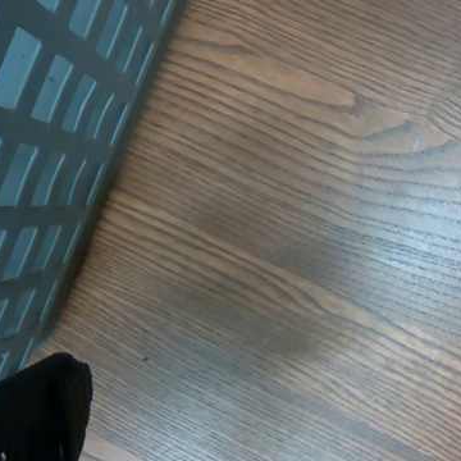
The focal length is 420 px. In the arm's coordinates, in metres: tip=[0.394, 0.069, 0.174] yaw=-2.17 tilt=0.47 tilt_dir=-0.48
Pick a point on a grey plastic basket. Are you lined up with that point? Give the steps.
Grey plastic basket: at (12, 78)
Spot straight below the gripper: (295, 284)
Offset right in the image ≈ -0.092 m
Offset up in the image ≈ 0.084 m
Image right, in the arm's axes = (cos(yaw), sin(yaw)) = (cos(-2.17), sin(-2.17)) = (-0.564, -0.826)
Image up, in the arm's axes = (-sin(yaw), cos(yaw)) = (0.826, -0.564)
Move = offset right × image right + offset up × image up = -0.092 × (-0.564, -0.826) + 0.084 × (0.826, -0.564) = (0.121, 0.029) m
Goal = tip + move = (0.394, 0.069) + (0.121, 0.029) = (0.515, 0.098) m
Distance to move = √(0.121² + 0.029²) = 0.124 m
Lined up (within 0.02 m)? 0.124 ≥ 0.02, so no
